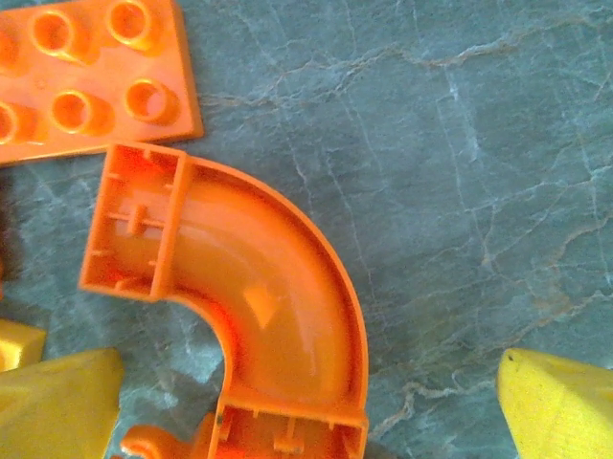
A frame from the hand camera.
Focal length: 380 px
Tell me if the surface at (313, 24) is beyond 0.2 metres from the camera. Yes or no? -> no
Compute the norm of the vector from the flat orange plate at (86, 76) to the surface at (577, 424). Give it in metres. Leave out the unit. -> 0.12
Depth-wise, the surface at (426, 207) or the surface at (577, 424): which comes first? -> surface at (577, 424)
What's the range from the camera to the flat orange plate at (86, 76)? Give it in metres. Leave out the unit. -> 0.08
